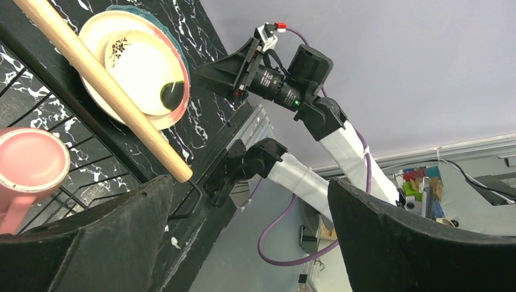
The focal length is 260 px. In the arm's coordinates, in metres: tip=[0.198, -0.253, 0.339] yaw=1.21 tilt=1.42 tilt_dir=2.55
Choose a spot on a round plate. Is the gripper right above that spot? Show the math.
Round plate: pixel (140, 61)
Spot straight below the gripper: (25, 223)
Offset right in the image: about 0.070 m
Offset up in the image: about 0.282 m
Image right, in the arm's axes = (cos(yaw), sin(yaw)) = (cos(1.21), sin(1.21)) = (0.353, 0.936)
Image up, in the arm's axes = (-sin(yaw), cos(yaw)) = (-0.936, 0.353)
Move = offset right * image right + offset up * image up = 0.070 * (0.353, 0.936) + 0.282 * (-0.936, 0.353) = (-0.239, 0.165) m
New position = tip + move = (0.198, -0.253) + (-0.239, 0.165) = (-0.041, -0.088) m
Length of the move = sqrt((-0.239)^2 + 0.165^2) = 0.290 m
Lined up (within 0.02 m)? 0.290 >= 0.02, so no
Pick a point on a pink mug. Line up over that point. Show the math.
Pink mug: pixel (34, 155)
Spot straight below the gripper: (25, 223)
Offset right in the image: about -0.048 m, ignoring height (the point only appears right of the landing spot because of the viewpoint)
Offset up in the image: about 0.042 m
Image right, in the arm's axes = (cos(yaw), sin(yaw)) = (cos(1.21), sin(1.21)) = (0.353, 0.936)
Image up, in the arm's axes = (-sin(yaw), cos(yaw)) = (-0.936, 0.353)
Move = offset right * image right + offset up * image up = -0.048 * (0.353, 0.936) + 0.042 * (-0.936, 0.353) = (-0.056, -0.030) m
New position = tip + move = (0.198, -0.253) + (-0.056, -0.030) = (0.142, -0.283) m
Length of the move = sqrt((-0.056)^2 + (-0.030)^2) = 0.064 m
Lined up to begin with (within 0.02 m)? 0.064 >= 0.02, so no
